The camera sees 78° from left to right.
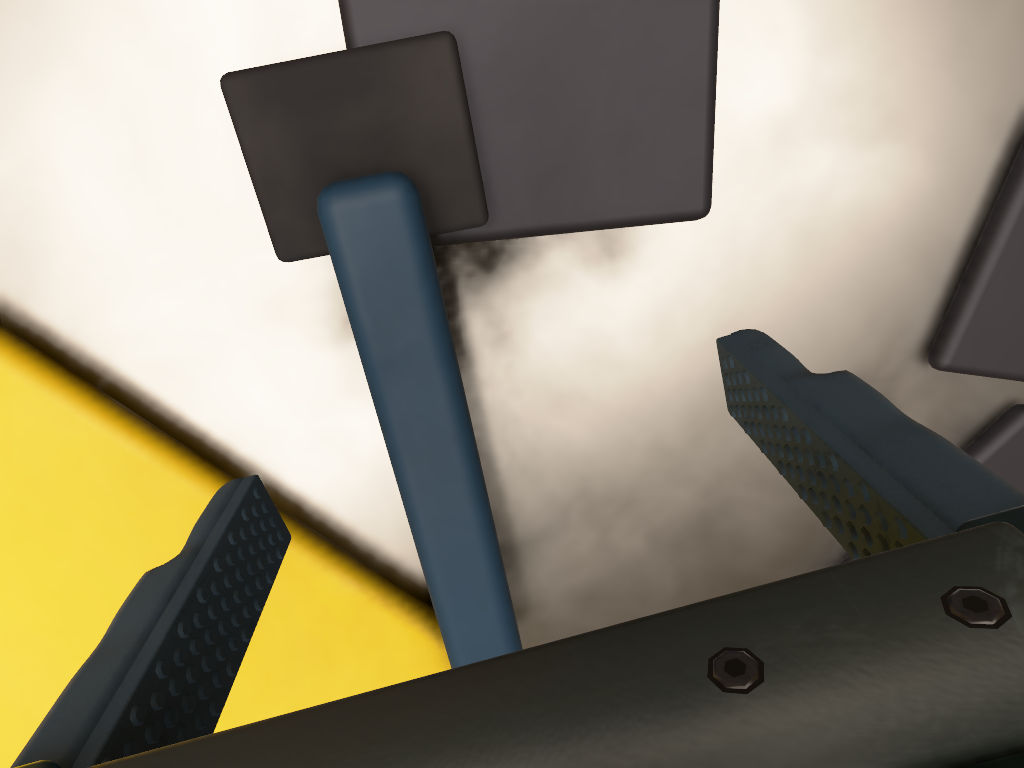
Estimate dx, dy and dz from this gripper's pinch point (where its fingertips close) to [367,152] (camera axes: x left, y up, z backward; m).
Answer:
(0.034, 0.076, -0.018)

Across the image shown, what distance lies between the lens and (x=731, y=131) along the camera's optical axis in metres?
0.19

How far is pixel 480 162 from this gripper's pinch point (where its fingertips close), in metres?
0.08

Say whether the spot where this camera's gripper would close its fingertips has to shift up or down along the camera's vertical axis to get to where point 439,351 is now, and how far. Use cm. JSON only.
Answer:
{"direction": "up", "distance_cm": 2.3}

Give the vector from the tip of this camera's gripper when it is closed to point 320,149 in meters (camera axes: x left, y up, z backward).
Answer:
(0.047, 0.076, -0.017)

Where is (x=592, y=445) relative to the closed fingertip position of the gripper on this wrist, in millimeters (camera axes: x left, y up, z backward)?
(-33, -8, -76)

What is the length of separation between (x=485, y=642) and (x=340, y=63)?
0.619 ft

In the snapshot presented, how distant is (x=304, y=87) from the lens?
16.3cm

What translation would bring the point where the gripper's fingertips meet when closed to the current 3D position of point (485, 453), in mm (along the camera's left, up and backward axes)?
(5, -11, -74)

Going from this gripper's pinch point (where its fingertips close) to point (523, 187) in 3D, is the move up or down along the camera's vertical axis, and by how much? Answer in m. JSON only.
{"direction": "up", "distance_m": 0.070}

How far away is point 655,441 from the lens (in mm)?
229

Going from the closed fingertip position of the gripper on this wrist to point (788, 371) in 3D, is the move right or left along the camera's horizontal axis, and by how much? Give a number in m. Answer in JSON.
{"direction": "right", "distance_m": 0.057}

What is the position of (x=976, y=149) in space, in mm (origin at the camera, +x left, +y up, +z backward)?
(-142, 72, -194)

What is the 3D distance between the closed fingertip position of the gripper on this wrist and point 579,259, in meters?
0.08

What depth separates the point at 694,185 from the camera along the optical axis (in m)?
0.18

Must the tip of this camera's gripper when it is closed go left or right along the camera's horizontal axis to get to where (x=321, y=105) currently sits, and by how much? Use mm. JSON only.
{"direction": "left", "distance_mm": 45}

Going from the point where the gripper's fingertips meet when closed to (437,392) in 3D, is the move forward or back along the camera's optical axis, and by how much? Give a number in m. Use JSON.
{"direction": "forward", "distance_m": 0.034}

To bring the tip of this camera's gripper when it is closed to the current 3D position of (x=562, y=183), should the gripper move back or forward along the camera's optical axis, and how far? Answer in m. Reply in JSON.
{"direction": "forward", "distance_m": 0.030}

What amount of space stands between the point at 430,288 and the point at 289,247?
42 mm

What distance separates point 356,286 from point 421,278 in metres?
0.02
